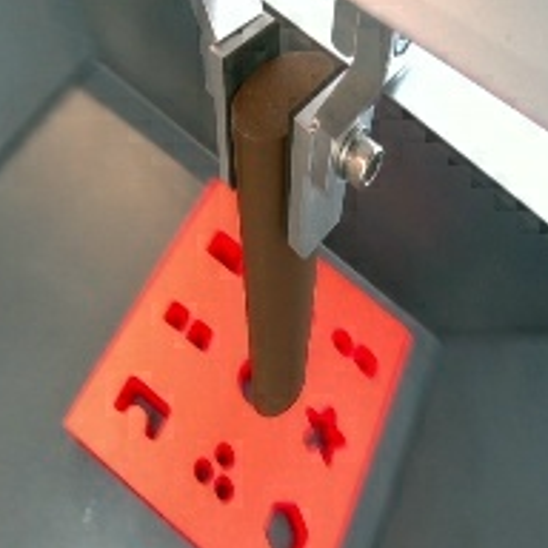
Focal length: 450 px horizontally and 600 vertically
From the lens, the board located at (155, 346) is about 389 mm away.
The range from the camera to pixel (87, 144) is 503 mm.
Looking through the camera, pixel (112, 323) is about 440 mm away.
